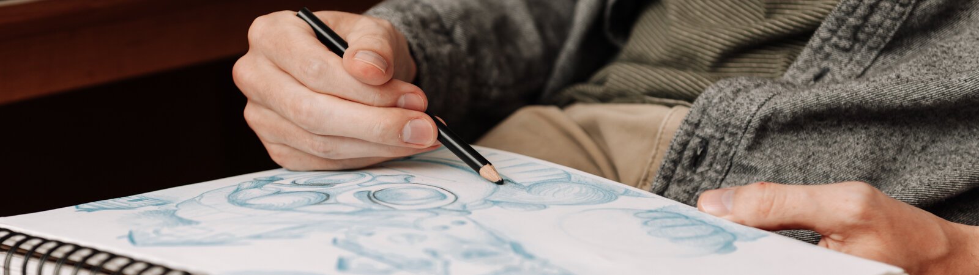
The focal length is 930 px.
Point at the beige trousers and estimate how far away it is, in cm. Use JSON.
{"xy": [593, 137], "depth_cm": 59.1}
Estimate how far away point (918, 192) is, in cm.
46.1
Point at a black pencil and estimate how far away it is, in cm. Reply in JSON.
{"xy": [443, 129], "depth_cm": 47.2}
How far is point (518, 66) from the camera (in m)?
0.658
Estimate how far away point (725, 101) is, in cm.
49.5
